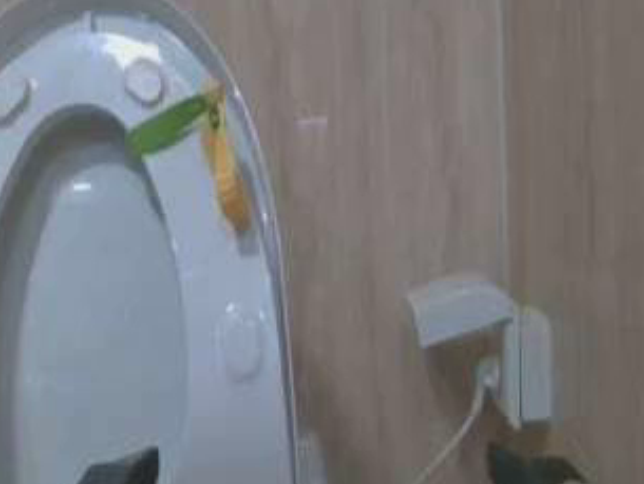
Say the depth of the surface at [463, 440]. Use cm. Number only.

84.2

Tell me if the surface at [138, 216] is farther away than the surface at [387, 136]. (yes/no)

no

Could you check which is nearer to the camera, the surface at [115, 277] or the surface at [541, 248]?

surface at [115, 277]

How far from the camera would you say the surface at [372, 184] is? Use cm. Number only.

86.4

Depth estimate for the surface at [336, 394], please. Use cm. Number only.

87.3

